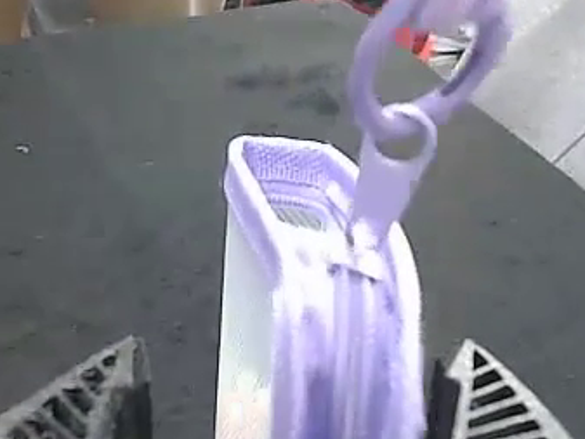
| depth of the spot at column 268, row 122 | 56.3 cm. |
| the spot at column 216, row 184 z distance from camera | 50.1 cm. |
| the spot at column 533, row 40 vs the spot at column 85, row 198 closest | The spot at column 85, row 198. |
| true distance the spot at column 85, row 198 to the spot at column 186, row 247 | 7.3 cm. |
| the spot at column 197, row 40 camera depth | 63.3 cm. |
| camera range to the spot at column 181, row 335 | 40.4 cm. |
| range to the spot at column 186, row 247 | 45.3 cm. |
